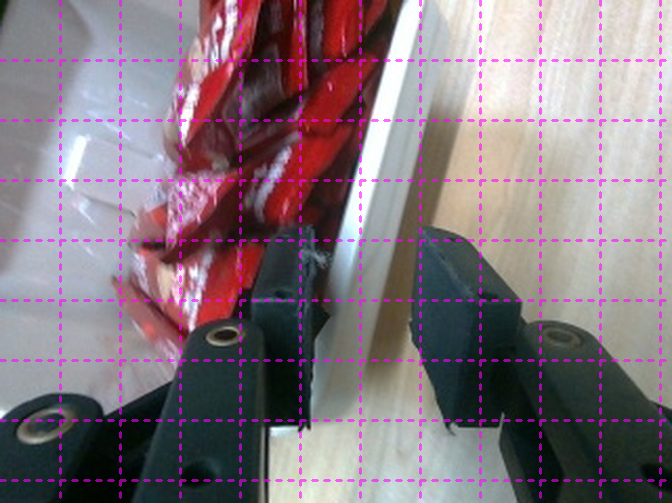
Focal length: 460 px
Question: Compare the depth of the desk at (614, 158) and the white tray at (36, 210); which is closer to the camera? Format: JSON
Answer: {"result": "desk"}

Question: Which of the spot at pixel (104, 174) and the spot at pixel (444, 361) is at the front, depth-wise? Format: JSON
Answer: {"result": "spot at pixel (444, 361)"}

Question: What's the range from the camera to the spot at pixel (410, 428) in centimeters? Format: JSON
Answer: {"result_cm": 15.2}

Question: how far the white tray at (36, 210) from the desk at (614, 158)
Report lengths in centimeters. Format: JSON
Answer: {"result_cm": 21.6}

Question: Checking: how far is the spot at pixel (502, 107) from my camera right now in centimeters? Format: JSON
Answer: {"result_cm": 15.9}

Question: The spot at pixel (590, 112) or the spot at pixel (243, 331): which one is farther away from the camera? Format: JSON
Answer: {"result": "spot at pixel (590, 112)"}

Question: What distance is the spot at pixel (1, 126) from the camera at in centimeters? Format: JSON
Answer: {"result_cm": 17.6}

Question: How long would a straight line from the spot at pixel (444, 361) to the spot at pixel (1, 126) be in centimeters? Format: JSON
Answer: {"result_cm": 19.2}

